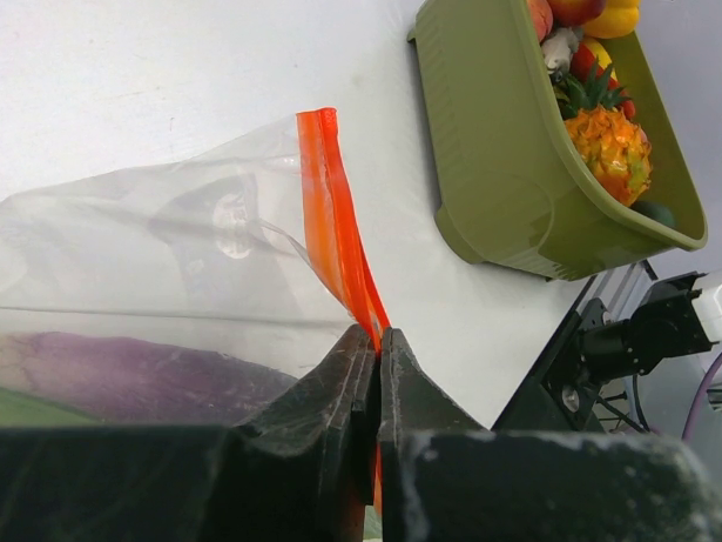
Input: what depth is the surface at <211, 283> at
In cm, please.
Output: Approx. 35.2 cm
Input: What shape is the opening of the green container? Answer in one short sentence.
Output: It is a rectangle with rounded corners.
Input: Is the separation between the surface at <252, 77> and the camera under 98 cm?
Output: Yes
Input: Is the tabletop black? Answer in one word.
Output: No
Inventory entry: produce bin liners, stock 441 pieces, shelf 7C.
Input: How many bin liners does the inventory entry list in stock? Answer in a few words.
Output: 441 pieces
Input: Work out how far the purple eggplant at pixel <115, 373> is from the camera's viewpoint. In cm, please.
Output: Approx. 29.9 cm
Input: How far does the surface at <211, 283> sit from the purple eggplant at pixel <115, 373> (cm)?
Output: Approx. 8.3 cm
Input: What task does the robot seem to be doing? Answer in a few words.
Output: Handling a zip bag
